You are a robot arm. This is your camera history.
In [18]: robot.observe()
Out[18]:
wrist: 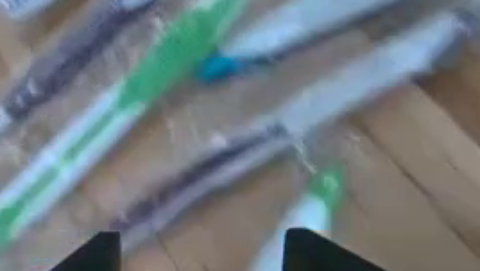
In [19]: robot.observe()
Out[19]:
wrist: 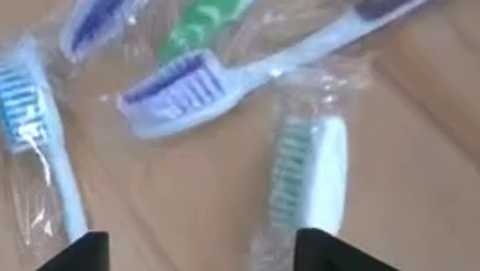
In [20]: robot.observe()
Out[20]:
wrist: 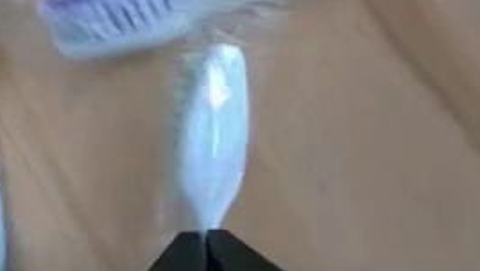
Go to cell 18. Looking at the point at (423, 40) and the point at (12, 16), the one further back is the point at (12, 16).
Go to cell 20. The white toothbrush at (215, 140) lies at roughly 12.1 cm from the camera.
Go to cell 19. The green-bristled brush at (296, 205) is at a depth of 15.4 cm.
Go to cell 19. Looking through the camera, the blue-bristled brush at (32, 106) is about 16.9 cm away.
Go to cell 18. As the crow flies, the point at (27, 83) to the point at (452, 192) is 12.5 cm.
